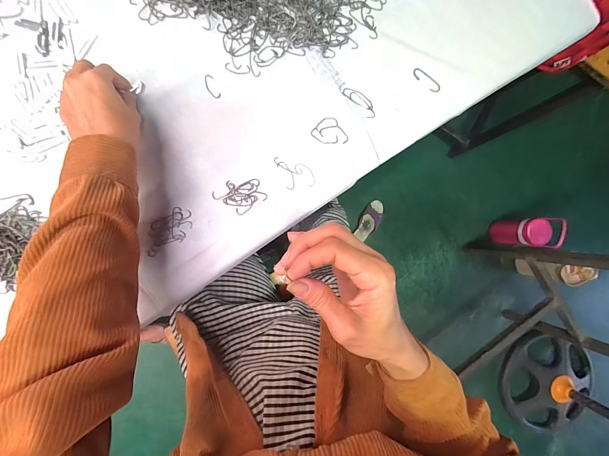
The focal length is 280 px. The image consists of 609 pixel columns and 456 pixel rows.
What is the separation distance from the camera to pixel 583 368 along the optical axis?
137.5 centimetres

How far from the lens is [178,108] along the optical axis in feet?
1.229

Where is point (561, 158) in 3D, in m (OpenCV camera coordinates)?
(1.132, -0.307, 1.238)

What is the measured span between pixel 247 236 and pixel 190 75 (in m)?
0.230

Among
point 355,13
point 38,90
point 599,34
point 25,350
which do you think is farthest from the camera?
point 599,34

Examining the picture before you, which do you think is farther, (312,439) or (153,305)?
(153,305)

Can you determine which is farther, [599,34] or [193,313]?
[599,34]

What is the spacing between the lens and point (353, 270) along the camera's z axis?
20.1 cm

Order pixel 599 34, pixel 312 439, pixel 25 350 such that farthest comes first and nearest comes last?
pixel 599 34
pixel 312 439
pixel 25 350

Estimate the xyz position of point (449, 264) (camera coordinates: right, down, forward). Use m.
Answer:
(0.664, 0.165, 1.284)

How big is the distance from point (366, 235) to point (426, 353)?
968 millimetres

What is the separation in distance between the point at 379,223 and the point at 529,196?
81.8cm

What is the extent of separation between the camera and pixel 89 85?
28.3 centimetres

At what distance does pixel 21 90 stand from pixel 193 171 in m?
0.223

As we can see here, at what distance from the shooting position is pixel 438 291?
1.257m

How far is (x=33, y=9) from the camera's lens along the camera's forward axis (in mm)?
351

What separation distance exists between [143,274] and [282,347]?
0.207m

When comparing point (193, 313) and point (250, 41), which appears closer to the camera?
point (250, 41)

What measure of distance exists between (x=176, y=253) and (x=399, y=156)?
1.089 m

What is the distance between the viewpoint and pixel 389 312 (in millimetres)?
204

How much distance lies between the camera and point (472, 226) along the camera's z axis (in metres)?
1.296

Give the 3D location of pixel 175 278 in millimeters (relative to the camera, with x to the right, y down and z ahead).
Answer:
(-170, 66, 370)

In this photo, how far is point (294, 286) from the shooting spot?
0.652 ft
